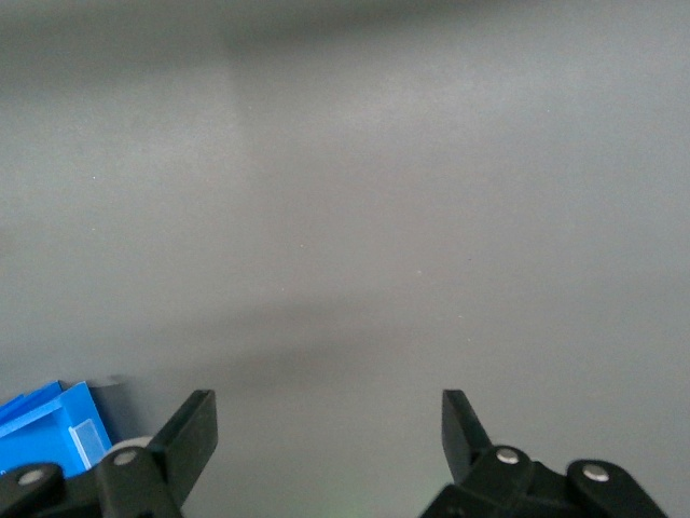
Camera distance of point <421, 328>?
Somewhere near 58.8 centimeters.

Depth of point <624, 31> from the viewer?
I'd say 50.2 centimeters.

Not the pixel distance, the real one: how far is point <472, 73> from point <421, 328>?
Around 33.9 centimeters.

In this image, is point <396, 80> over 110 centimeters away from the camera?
no

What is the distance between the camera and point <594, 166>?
Roughly 53.5 centimeters.

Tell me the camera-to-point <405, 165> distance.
54.1 centimeters or so.

